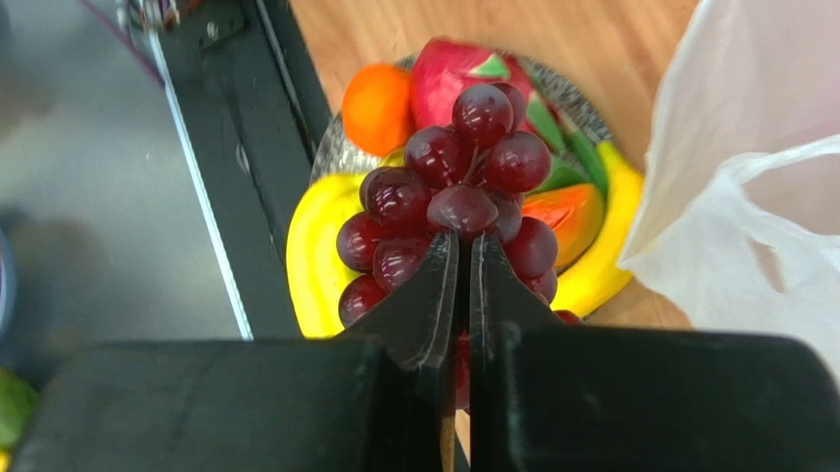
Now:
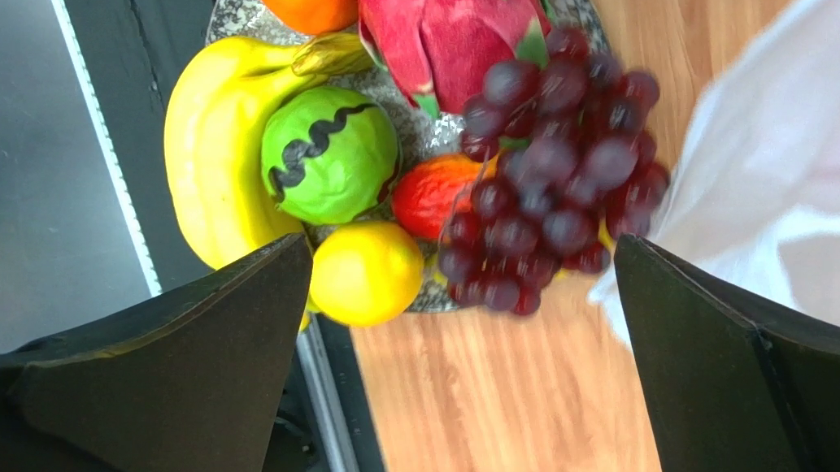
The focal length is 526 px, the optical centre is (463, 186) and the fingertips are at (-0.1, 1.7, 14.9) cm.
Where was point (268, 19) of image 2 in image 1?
[354, 154]
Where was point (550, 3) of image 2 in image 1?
[547, 95]
